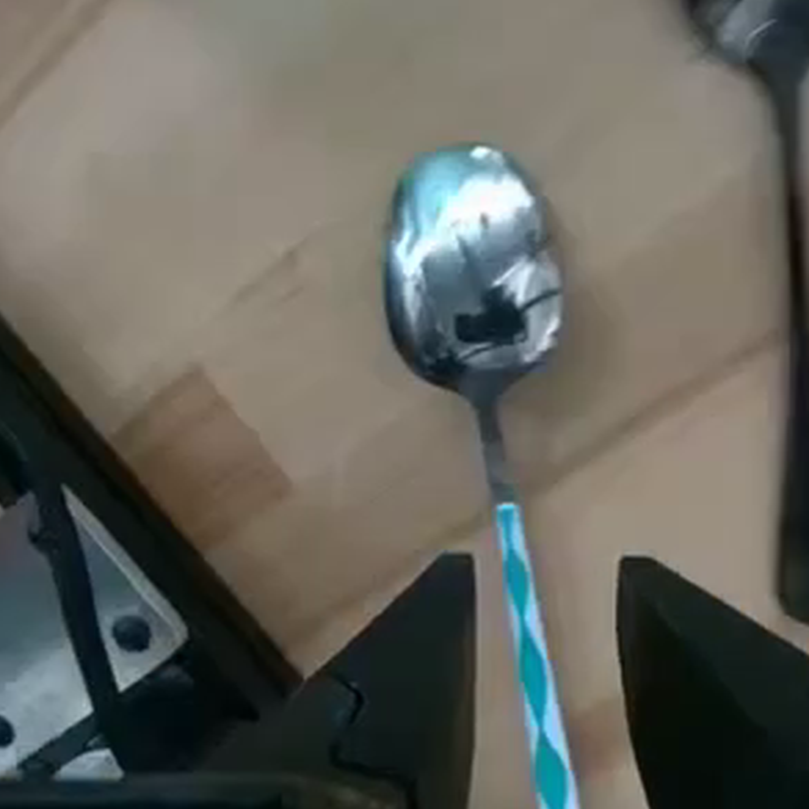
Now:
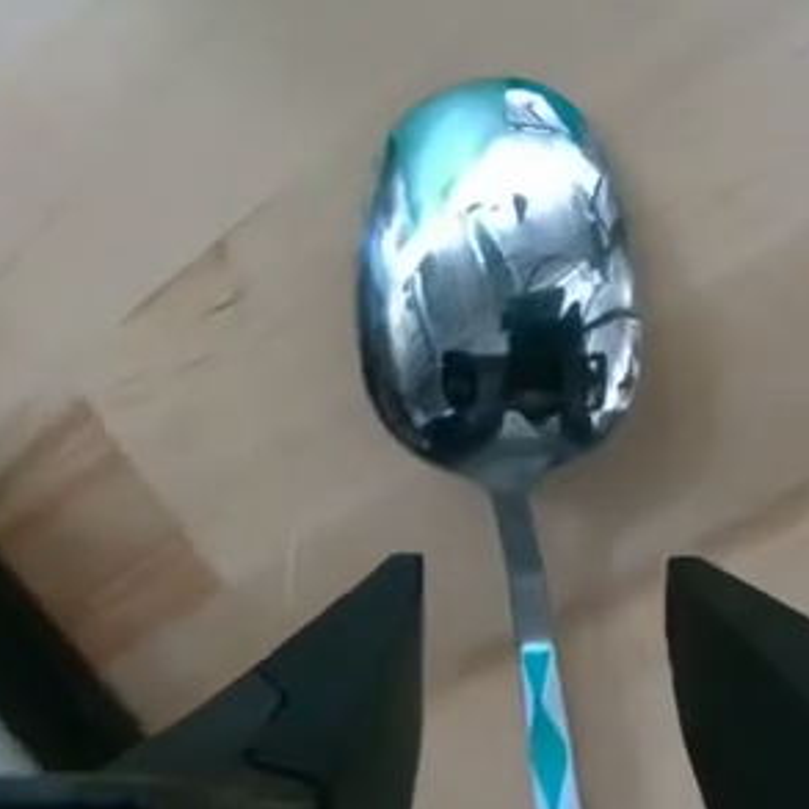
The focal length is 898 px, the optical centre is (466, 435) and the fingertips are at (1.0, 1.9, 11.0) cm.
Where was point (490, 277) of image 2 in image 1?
[468, 268]
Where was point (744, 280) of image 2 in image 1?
[621, 264]
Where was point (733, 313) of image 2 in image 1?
[616, 284]
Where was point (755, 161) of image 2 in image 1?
[621, 190]
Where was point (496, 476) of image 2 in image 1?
[475, 391]
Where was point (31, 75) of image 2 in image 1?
[165, 148]
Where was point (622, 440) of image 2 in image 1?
[555, 364]
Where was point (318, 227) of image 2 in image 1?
[353, 239]
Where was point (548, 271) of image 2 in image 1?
[504, 262]
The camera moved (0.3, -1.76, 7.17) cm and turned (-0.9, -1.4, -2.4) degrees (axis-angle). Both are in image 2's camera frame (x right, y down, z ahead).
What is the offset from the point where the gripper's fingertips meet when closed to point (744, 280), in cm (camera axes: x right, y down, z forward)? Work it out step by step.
In image 1: (621, 264)
Lens distortion: small
Without the rotation = (621, 264) rotated by (0.9, 1.4, 2.4) degrees = (652, 256)
Disparity in x = 652 - 744 = -92 px
Pixels from centre = 652 - 466 = 186 px
Depth = (focal length * move right - pixels from centre * move ahead) / disparity = (898 * 0.3 - 186 * 7.17) / (-92) = (269.4 - 1333.62) / (-92) = -1064.22 / (-92) = 11.6 cm
Right of the camera = (x - centre x) * depth / focal length = (744 - 466) * 11.6 / 898 = 3.6 cm
Down from the camera = (y - centre y) * depth / focal length = (280 - 435) * 11.6 / 898 = -2.0 cm
From the fingertips = (right, down, depth) - fingertips = (3.6, -2.0, 11.6) - (1.0, 1.9, 11.0) = (2.6, -3.9, 0.6) cm
If I closed now, would that point be between the fingertips? no
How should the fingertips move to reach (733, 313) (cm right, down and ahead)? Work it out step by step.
In image 1: (616, 284)
Lens distortion: small
Without the rotation = (616, 284) rotated by (0.9, 1.4, 2.4) degrees = (646, 276)
Disparity in x = 646 - 733 = -87 px
Pixels from centre = 646 - 466 = 180 px
Depth = (focal length * move right - pixels from centre * move ahead) / disparity = (898 * 0.3 - 180 * 7.17) / (-87) = (269.4 - 1290.6) / (-87) = -1021.2 / (-87) = 11.7 cm
Right of the camera = (x - centre x) * depth / focal length = (733 - 466) * 11.7 / 898 = 3.5 cm
Down from the camera = (y - centre y) * depth / focal length = (313 - 435) * 11.7 / 898 = -1.6 cm
From the fingertips = (right, down, depth) - fingertips = (3.5, -1.6, 11.7) - (1.0, 1.9, 11.0) = (2.5, -3.5, 0.7) cm
If I closed now, would that point be between the fingertips? no
